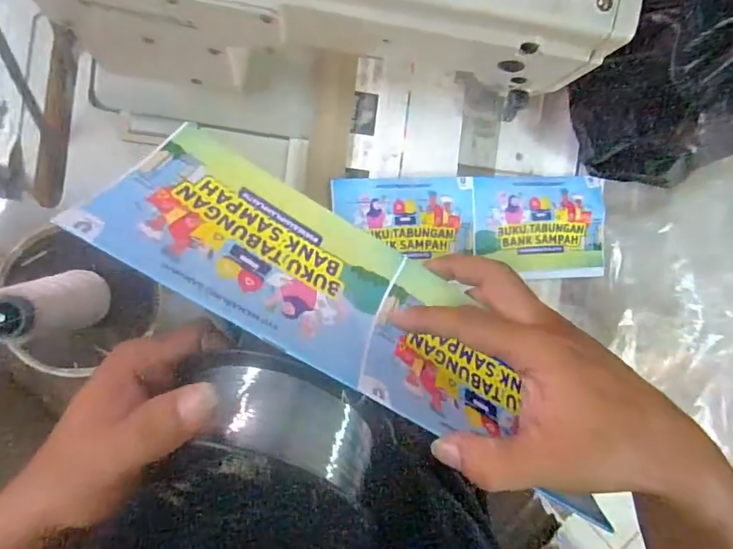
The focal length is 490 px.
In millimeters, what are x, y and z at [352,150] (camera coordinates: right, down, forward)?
(-15, -134, 521)

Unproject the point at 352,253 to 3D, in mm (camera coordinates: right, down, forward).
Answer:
(-8, -13, 296)

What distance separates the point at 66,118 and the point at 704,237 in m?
0.70

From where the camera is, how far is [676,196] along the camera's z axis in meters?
0.56

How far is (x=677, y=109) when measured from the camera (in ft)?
1.39

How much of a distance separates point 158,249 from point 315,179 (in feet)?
0.98

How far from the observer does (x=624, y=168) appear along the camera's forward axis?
51.1cm

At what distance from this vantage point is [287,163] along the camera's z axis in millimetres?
514

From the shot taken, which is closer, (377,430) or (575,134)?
(377,430)

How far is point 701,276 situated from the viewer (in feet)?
1.83

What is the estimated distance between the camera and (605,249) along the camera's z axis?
0.55 meters

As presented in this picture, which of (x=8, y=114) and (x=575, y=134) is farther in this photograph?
(x=575, y=134)

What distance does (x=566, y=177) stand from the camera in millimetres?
545

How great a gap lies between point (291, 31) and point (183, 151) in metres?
0.26

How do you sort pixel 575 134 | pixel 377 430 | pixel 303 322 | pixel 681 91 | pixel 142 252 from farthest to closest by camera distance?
pixel 575 134 → pixel 681 91 → pixel 377 430 → pixel 303 322 → pixel 142 252

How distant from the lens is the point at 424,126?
0.53 metres

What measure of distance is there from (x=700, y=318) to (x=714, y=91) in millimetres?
264

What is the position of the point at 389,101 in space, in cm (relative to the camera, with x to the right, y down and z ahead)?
(2.5, -18.9, 52.5)

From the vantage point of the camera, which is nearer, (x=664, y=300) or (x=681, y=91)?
(x=681, y=91)

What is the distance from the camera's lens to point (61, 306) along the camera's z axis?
1.064 ft

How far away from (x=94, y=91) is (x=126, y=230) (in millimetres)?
345

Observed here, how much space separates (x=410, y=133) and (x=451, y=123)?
4.8 centimetres

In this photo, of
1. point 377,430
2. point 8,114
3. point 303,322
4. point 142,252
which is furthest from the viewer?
point 8,114
